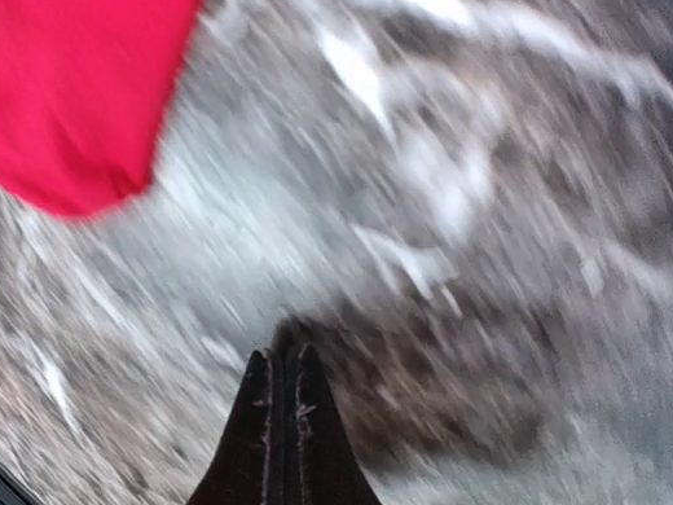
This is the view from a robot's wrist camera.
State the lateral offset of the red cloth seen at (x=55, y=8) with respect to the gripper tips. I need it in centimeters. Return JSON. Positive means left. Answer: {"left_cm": 5.4}
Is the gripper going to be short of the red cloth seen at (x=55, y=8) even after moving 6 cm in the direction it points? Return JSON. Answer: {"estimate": false}
